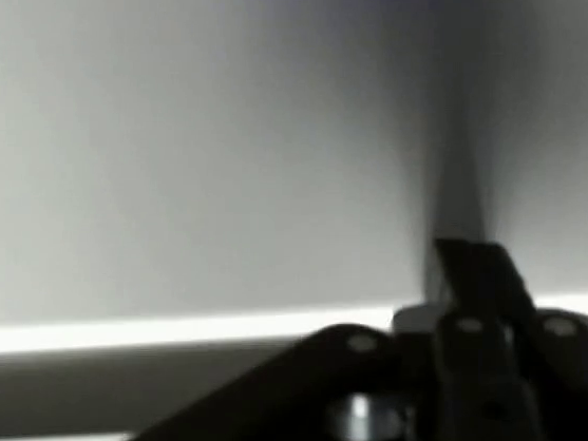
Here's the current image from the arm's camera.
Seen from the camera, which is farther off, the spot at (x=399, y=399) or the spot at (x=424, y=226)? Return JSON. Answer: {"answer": "spot at (x=424, y=226)"}
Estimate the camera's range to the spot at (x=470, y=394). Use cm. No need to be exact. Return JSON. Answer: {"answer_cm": 10}
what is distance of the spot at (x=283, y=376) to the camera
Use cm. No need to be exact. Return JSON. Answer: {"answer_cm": 11}
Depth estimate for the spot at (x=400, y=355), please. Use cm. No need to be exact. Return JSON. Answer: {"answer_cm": 12}
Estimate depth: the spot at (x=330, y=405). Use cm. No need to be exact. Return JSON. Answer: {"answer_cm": 11}
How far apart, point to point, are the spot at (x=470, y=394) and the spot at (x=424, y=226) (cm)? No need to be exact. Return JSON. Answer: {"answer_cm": 8}
